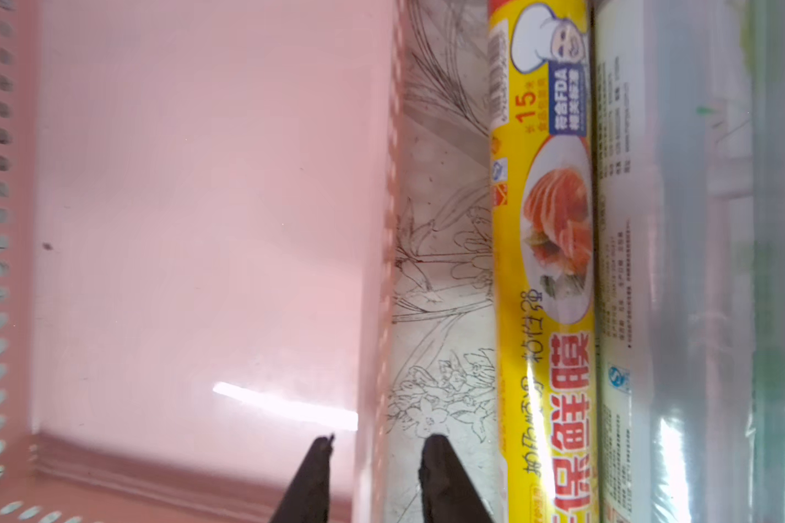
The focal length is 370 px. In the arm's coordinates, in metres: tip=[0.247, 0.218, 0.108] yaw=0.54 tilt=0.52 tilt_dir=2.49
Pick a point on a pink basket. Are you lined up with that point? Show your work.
Pink basket: at (202, 152)
Where the gripper would land: (420, 355)
Gap right in the image: about -0.128 m
Gap up in the image: about 0.105 m
Image right, in the arm's axes = (cos(yaw), sin(yaw)) = (cos(0.54), sin(0.54)) = (0.858, 0.514)
Image up, in the arm's axes = (-sin(yaw), cos(yaw)) = (-0.514, 0.858)
Move = gap right * image right + gap up * image up = -0.128 * (0.858, 0.514) + 0.105 * (-0.514, 0.858) = (-0.164, 0.024) m
New position = tip + move = (0.247, 0.218) + (-0.164, 0.024) = (0.083, 0.242) m
Distance to move = sqrt((-0.164)^2 + 0.024^2) = 0.166 m
Lined up (within 0.02 m)? 0.166 >= 0.02, so no
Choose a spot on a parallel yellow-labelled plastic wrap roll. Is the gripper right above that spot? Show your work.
Parallel yellow-labelled plastic wrap roll: at (540, 266)
Where the gripper would land: (420, 355)
Gap right in the image: about 0.051 m
Gap up in the image: about 0.045 m
Image right, in the arm's axes = (cos(yaw), sin(yaw)) = (cos(0.54), sin(0.54)) = (0.858, 0.514)
Image up, in the arm's axes = (-sin(yaw), cos(yaw)) = (-0.514, 0.858)
Move = gap right * image right + gap up * image up = 0.051 * (0.858, 0.514) + 0.045 * (-0.514, 0.858) = (0.021, 0.065) m
New position = tip + move = (0.247, 0.218) + (0.021, 0.065) = (0.268, 0.283) m
Distance to move = sqrt(0.021^2 + 0.065^2) = 0.068 m
Lined up (within 0.02 m)? 0.068 >= 0.02, so no
